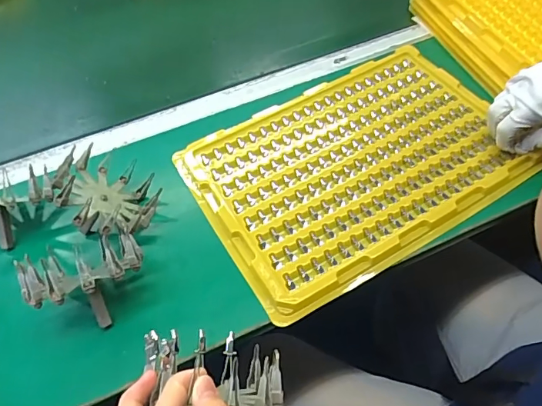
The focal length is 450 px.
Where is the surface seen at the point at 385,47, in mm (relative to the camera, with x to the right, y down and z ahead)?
(165, -226, 652)

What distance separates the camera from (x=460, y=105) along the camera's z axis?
0.561m

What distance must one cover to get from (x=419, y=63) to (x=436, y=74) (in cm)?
3.1

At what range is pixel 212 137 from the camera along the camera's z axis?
0.561m

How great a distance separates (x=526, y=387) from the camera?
0.442m

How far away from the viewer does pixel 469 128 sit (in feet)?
1.775

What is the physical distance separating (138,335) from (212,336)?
7.1 centimetres

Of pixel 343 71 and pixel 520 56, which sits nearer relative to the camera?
pixel 520 56

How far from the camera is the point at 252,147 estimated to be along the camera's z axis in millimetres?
559

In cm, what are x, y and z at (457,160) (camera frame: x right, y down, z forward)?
(21.4, -4.9, 51.5)

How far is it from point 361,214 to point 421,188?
75 millimetres

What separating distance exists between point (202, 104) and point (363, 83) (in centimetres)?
22.1

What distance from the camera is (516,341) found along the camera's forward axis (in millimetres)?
539

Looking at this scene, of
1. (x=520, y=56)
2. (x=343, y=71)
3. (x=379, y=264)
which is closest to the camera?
(x=379, y=264)

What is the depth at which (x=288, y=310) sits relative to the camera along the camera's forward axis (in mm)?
432

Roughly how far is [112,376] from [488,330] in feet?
1.490

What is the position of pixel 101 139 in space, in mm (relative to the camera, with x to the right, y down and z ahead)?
(-217, -81, 587)

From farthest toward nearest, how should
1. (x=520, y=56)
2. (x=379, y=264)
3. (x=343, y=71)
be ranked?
(x=343, y=71), (x=520, y=56), (x=379, y=264)

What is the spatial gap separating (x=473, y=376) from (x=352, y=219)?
26.4 cm

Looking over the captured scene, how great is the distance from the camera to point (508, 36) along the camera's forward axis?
576mm

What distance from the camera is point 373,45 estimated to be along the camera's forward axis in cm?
66.0

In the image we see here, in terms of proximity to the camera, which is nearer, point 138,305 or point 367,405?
point 138,305

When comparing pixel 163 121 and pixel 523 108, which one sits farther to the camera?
pixel 163 121
